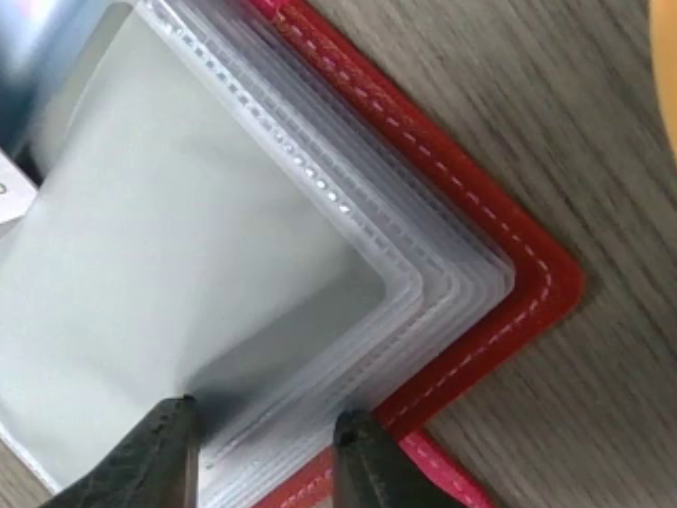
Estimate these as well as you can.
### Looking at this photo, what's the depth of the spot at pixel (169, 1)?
roughly 12.1 centimeters

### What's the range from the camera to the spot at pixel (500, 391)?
roughly 14.4 centimeters

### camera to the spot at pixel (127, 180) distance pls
roughly 13.1 centimeters

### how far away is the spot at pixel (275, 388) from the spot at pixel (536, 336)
roughly 3.9 centimeters

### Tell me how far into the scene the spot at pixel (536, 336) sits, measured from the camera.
roughly 13.3 centimeters

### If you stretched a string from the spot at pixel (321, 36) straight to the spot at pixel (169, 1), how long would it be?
roughly 2.1 centimeters

